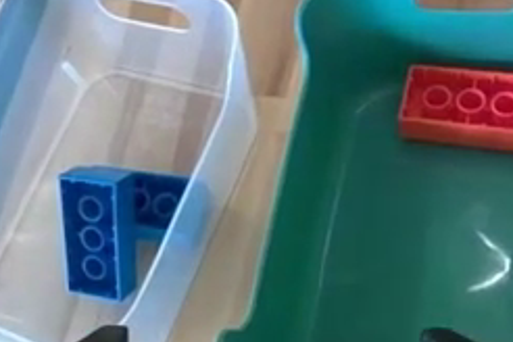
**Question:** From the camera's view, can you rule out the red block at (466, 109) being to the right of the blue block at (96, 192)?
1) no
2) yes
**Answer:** 1

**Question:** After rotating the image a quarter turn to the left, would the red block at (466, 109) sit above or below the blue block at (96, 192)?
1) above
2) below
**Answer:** 1

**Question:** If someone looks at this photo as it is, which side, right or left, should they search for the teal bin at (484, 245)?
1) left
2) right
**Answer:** 2

